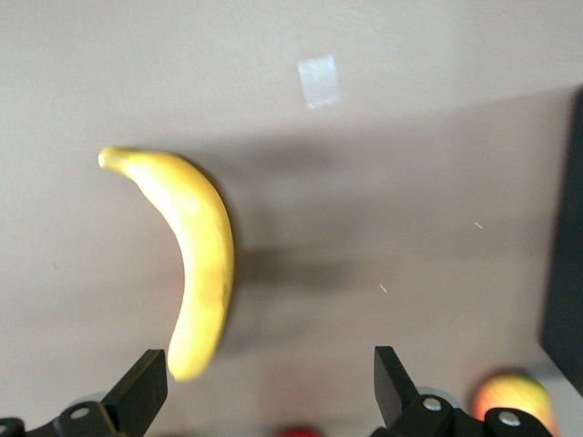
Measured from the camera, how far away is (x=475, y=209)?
0.269 metres

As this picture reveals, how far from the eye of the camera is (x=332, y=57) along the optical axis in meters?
0.233

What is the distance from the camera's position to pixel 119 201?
26.4 centimetres

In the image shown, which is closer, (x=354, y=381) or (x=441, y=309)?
(x=441, y=309)

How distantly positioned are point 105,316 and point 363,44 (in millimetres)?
291

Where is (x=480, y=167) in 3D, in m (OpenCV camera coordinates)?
(0.137, -0.040, 0.258)

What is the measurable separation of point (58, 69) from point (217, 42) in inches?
4.26

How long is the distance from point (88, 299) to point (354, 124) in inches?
10.02

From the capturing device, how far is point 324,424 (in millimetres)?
336

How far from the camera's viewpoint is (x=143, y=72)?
235mm

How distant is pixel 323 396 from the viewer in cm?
32.5

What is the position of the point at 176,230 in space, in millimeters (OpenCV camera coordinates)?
(-80, 6, 239)

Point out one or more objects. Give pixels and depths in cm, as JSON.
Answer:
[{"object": "banana", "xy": [196, 256], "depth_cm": 24.2}]

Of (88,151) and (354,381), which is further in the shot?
(354,381)

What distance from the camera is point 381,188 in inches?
10.32

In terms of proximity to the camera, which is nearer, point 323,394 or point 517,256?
point 517,256

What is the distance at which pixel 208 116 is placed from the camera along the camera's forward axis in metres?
0.245

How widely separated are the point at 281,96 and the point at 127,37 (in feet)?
0.348
